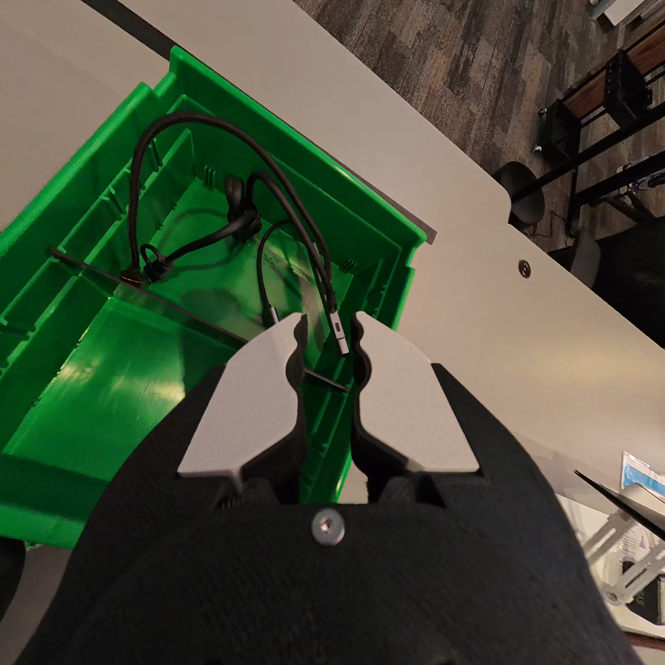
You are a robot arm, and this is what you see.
need distance point (177,284) to point (157,304)
Use centimetres. Just the number.
6.3

Distance of point (157,304) from the lens (centimetres)? Just the number.
18.9

Is point (78,44) nearer to the point the photo was taken from than point (2,222)?
no

Say the depth of point (177,284). Use centimetres. Just the number.
24.5

Length of the straight line joining point (2,222) and point (441,627) (centimetres)? Just the number.
33.2

